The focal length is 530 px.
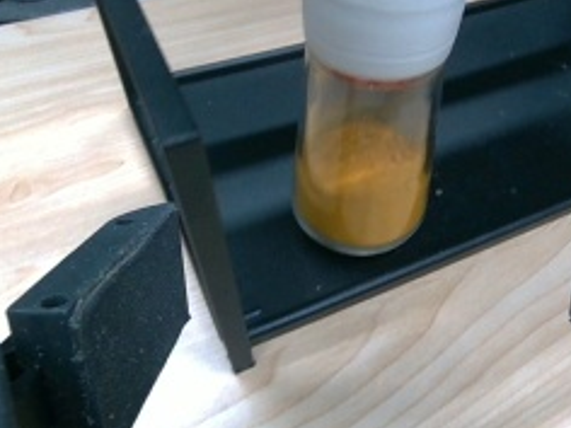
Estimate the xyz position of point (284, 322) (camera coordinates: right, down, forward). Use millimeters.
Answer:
(0, 48, 233)

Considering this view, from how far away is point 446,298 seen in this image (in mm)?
254

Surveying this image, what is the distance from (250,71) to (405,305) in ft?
0.638

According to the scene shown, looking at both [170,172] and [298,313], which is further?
[298,313]

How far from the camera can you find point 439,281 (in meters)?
0.260

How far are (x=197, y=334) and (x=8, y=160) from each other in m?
0.172

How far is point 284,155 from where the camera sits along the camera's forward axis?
1.000 feet

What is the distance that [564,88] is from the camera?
338mm

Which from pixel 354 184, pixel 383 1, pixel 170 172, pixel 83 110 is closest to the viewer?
pixel 170 172

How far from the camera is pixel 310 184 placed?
0.760 ft

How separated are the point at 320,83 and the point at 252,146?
0.120 meters

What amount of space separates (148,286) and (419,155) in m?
0.152

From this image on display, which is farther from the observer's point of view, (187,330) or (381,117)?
(187,330)

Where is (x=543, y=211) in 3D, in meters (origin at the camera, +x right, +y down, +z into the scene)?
(0.135, -0.001, 0.263)

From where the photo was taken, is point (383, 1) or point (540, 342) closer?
point (383, 1)

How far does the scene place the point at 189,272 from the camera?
0.271 m

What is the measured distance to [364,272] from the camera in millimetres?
249

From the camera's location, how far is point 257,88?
347mm

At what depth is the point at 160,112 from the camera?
0.132m

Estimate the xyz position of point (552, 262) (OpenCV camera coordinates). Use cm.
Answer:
(14.2, 2.6, 26.5)

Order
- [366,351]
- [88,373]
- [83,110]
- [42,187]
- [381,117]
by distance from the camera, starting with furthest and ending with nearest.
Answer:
[83,110] → [42,187] → [366,351] → [381,117] → [88,373]

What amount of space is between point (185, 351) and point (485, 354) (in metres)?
0.138

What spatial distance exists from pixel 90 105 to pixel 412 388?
0.893 ft
